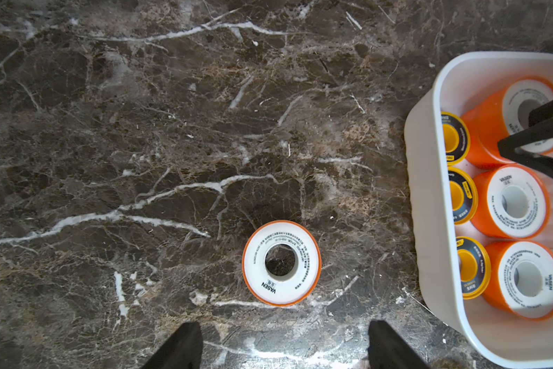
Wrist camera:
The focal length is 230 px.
If the gripper's lateral error is its position minus the sealing tape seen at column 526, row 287's, with leftward positive in the camera view, is that error negative or positive?
positive

Suppose you trimmed away the right half of the picture. Would most of the sealing tape remain?
no

